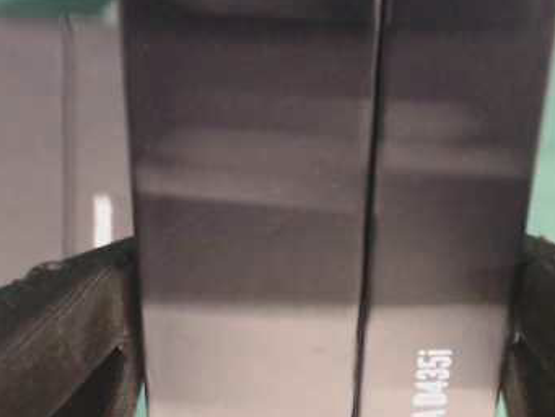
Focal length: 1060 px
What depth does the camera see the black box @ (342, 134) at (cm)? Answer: I'd estimate 11.5 cm.
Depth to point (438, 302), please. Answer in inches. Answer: Approximately 5.2 in.
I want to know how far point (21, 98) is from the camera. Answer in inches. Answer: Close to 13.8 in.
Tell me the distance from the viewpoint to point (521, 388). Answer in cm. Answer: It's roughly 13.5 cm from the lens.
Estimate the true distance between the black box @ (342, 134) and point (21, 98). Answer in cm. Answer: Around 25.4 cm.
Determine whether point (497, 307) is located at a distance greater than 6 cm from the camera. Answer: yes
